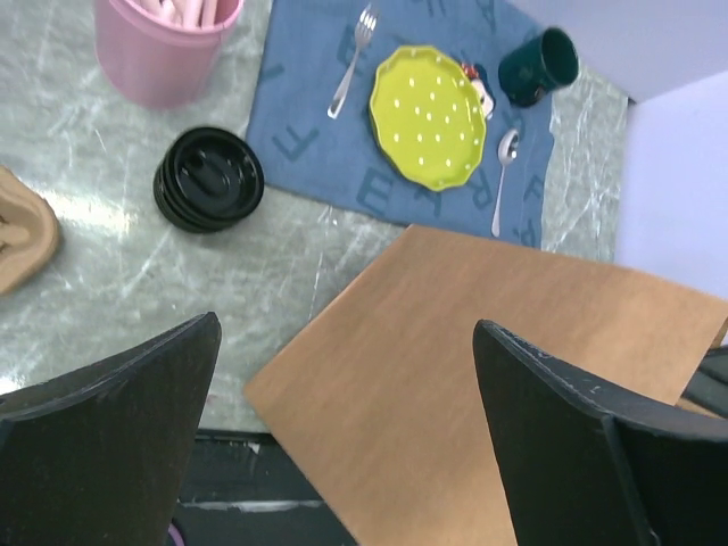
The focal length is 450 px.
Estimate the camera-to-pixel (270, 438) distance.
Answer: 496 mm
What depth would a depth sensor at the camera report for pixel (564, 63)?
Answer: 686 mm
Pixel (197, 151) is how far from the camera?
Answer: 402 mm
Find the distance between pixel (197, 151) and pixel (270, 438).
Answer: 313 mm
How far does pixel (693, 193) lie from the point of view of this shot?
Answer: 796 mm
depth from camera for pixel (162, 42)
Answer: 335 mm
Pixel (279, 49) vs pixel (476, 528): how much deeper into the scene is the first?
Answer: 246 mm
